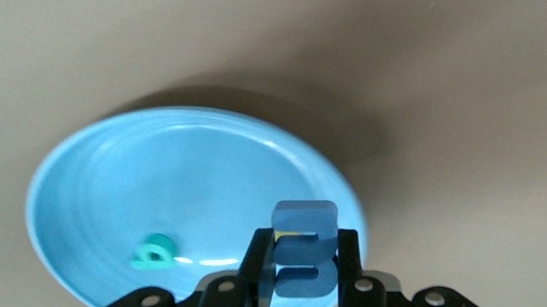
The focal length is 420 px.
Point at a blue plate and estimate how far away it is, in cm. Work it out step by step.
Position in the image: (193, 175)
Edge pixels: (30, 234), (333, 166)
Size in pixels = sqrt((333 - 30)^2 + (234 - 166)^2) = 311 px
Real size ≈ 18.0 cm
Distance = focal length * real size / size in pixels = 420 * 18.0 / 311 = 24.3 cm
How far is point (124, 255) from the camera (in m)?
0.277
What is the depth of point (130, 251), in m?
0.277
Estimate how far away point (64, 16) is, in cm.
20.6
